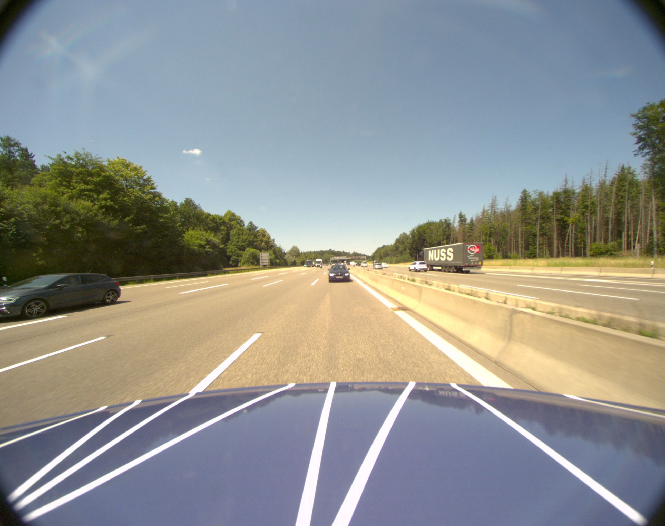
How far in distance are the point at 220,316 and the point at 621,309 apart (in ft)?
44.2

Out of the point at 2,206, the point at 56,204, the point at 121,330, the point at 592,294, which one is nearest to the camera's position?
the point at 121,330

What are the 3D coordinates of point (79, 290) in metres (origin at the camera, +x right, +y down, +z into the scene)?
(-9.89, 0.96, 9.08)

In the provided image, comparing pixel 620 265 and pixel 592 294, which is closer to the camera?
pixel 592 294

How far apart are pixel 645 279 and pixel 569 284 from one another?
9.61 m

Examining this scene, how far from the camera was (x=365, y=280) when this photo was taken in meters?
18.9

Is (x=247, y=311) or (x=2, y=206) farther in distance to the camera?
(x=2, y=206)

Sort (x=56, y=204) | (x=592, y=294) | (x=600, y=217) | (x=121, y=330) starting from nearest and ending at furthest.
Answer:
(x=121, y=330)
(x=592, y=294)
(x=56, y=204)
(x=600, y=217)

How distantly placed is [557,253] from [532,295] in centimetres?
9393

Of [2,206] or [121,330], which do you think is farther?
[2,206]

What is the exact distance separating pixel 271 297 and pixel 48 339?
7282mm

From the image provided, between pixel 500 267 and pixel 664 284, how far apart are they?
66.8 ft

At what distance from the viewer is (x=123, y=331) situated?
6.32m

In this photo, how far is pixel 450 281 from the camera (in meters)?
20.0

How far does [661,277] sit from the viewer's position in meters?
18.8

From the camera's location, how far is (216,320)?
719cm

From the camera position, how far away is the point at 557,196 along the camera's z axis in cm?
6718

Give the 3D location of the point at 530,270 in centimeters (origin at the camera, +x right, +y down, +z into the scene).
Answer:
(2553, 69, 3023)

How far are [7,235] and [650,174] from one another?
83573mm

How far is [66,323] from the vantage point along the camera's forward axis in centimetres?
741

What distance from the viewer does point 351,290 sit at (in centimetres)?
1405

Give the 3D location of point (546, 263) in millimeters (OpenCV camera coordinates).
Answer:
(29860, -264, 32748)

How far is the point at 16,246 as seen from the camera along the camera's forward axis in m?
18.5
